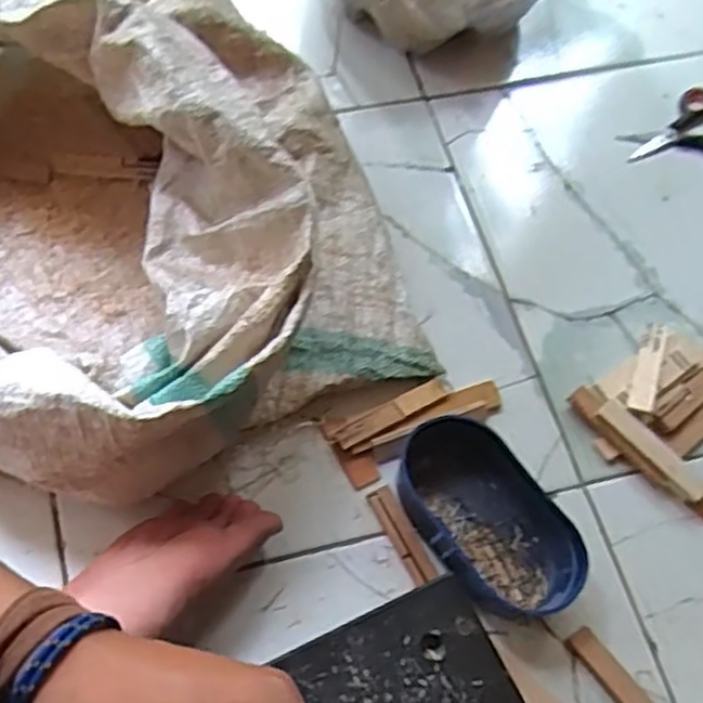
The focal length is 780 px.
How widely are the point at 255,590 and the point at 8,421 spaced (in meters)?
0.211

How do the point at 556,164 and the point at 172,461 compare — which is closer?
the point at 172,461

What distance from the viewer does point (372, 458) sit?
0.605 meters

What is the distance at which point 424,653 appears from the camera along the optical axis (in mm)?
424

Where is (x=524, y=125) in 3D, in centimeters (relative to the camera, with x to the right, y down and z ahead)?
(16.1, -21.1, 77.2)

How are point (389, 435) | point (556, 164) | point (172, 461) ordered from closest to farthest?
1. point (172, 461)
2. point (389, 435)
3. point (556, 164)

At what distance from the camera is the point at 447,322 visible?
0.667 metres

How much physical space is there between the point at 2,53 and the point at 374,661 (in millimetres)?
591

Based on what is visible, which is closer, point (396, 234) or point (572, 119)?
point (396, 234)

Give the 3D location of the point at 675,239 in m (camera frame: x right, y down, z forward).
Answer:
(0.290, -0.098, 0.744)

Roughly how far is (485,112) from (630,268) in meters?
0.200

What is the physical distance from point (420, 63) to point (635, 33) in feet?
0.766

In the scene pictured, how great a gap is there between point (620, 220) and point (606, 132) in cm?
9.2

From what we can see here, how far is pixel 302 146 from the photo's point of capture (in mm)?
673

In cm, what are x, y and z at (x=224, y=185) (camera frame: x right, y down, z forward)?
(-8.8, -11.3, 54.1)

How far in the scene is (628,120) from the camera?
77.7cm

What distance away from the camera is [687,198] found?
0.766 meters

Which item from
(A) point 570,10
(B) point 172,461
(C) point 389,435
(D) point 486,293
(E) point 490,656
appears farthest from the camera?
(A) point 570,10

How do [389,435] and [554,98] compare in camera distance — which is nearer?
[389,435]

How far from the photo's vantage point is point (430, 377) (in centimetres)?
63.3

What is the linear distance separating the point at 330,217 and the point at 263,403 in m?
0.179

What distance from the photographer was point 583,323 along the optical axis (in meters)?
0.688

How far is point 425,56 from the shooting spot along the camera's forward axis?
0.775 meters
